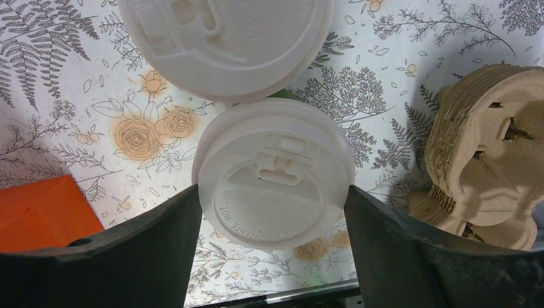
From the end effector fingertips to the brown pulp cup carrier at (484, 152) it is 21.2 centimeters.
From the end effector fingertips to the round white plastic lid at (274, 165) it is 2.0 centimeters.
